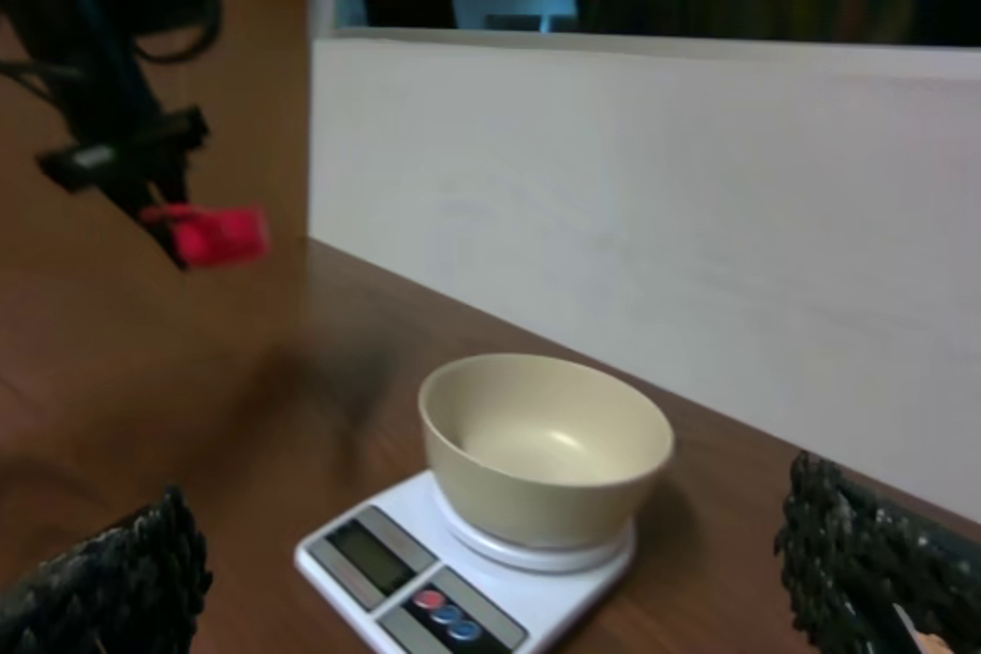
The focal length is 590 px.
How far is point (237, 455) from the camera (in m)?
0.478
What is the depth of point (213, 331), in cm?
69.7
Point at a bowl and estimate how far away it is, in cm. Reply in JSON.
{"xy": [545, 435], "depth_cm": 46.5}
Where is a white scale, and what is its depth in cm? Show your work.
Position in the image: (436, 589)
Edges: (311, 536), (583, 611)
Size in pixels = sqrt((583 - 311)**2 + (611 - 536)**2) = 282 px
True size ~ 17.6 cm
Depth = focal length * true size / size in pixels = 590 * 17.6 / 282 = 36.8 cm
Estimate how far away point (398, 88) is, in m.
0.876
